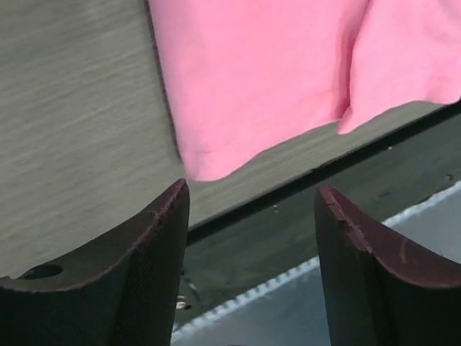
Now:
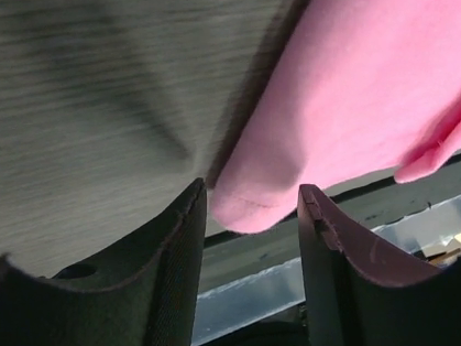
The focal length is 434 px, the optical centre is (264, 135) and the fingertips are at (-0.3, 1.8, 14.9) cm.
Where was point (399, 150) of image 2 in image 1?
[325, 106]
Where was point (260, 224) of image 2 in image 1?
[212, 170]
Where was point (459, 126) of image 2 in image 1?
[351, 72]
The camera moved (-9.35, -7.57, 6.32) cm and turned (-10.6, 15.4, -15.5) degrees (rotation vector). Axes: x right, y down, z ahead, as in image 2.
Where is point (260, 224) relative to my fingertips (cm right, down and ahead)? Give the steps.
In image 1: (212, 170)
Lens distortion: small
Corrected for the turn = (212, 170) rotated by (10.6, -15.4, 15.5) degrees = (90, 56)
Disparity in x = 90 - 260 = -170 px
Pixels from centre = 90 - 264 = -174 px
Depth = (focal length × move right - pixels from centre × move ahead) / disparity = (434 × (-9.35) - (-174) × 6.32) / (-170) = (-4057.9 - (-1099.68)) / (-170) = -2958.22 / (-170) = 17.4 cm
Right of the camera = (x - centre x) × depth / focal length = (260 - 264) × 17.4 / 434 = -0.2 cm
Down from the camera = (y - centre y) × depth / focal length = (224 - 135) × 17.4 / 434 = 3.6 cm
From the fingertips = (right, down, depth) - fingertips = (-0.2, 3.6, 17.4) - (-0.3, 1.8, 14.9) = (0.1, 1.8, 2.5) cm
If I closed now, would that point be between the fingertips? no
